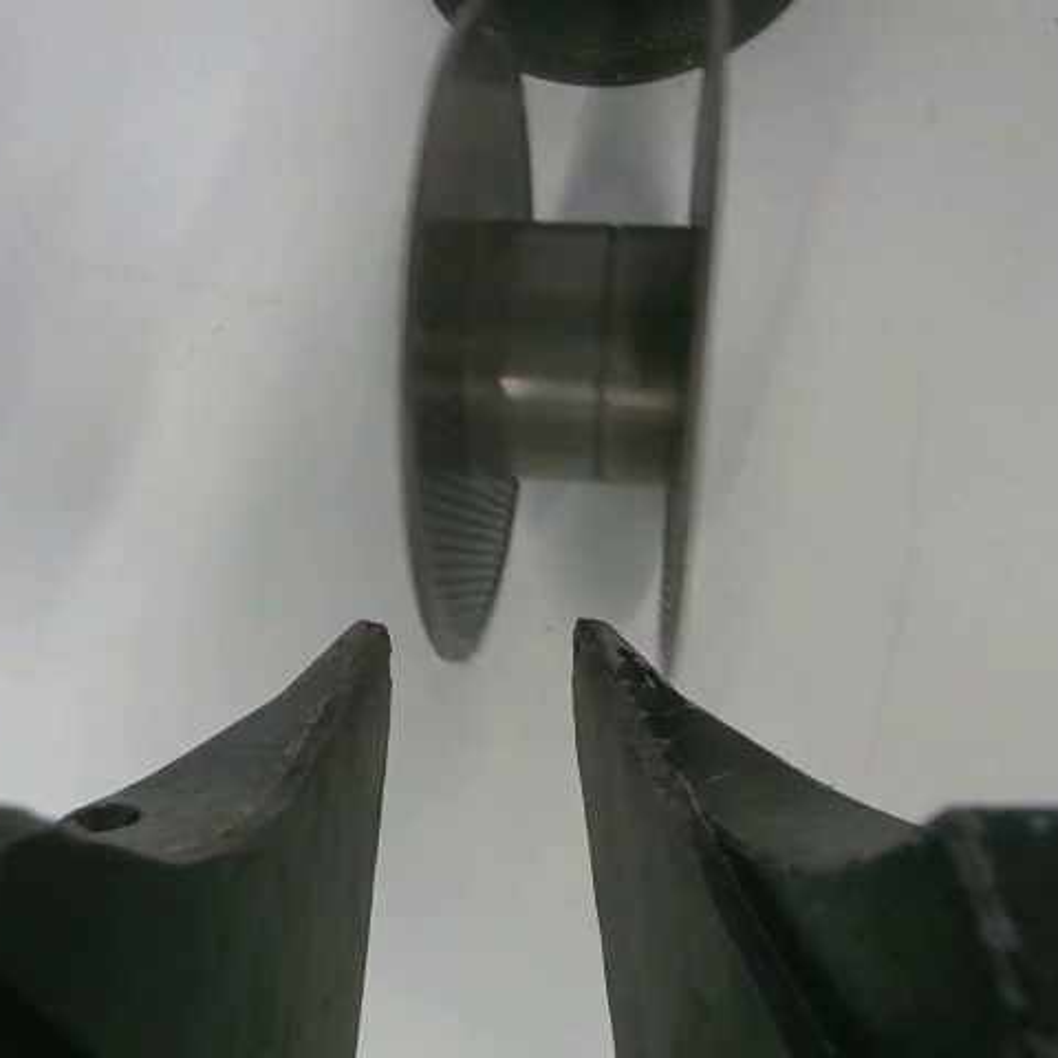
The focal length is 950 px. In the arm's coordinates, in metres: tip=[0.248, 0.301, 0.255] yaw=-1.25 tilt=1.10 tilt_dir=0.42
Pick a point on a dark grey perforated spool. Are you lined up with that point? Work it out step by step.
Dark grey perforated spool: at (556, 309)
Spot straight below the gripper: (600, 696)
Offset right in the image ≈ 0.002 m
Offset up in the image ≈ 0.099 m
Image right, in the arm's axes = (cos(yaw), sin(yaw)) = (cos(-1.25), sin(-1.25)) = (0.315, -0.949)
Image up, in the arm's axes = (-sin(yaw), cos(yaw)) = (0.949, 0.315)
Move = offset right × image right + offset up × image up = 0.002 × (0.315, -0.949) + 0.099 × (0.949, 0.315) = (0.095, 0.029) m
New position = tip + move = (0.248, 0.301) + (0.095, 0.029) = (0.343, 0.330) m
Distance to move = √(0.095² + 0.029²) = 0.099 m
Lined up (within 0.02 m)? 0.099 ≥ 0.02, so no
